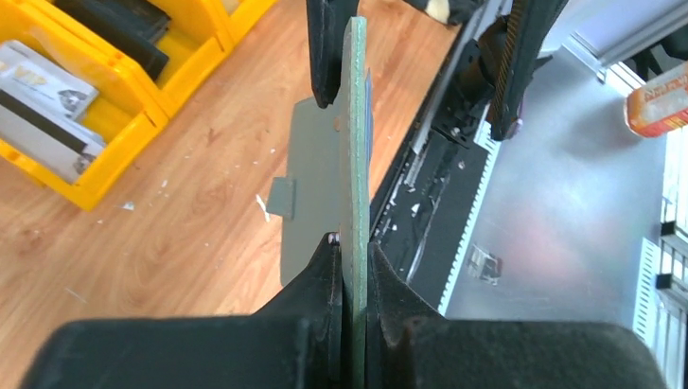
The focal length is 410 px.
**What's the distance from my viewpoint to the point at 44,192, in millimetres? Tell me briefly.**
Estimated at 397 mm.

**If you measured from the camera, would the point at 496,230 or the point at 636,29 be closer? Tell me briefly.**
Looks like the point at 496,230.

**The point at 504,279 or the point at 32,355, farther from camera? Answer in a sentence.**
The point at 504,279 is the more distant one.

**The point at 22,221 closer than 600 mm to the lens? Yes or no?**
yes

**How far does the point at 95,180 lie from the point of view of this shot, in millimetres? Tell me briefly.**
Somewhere near 380 mm.

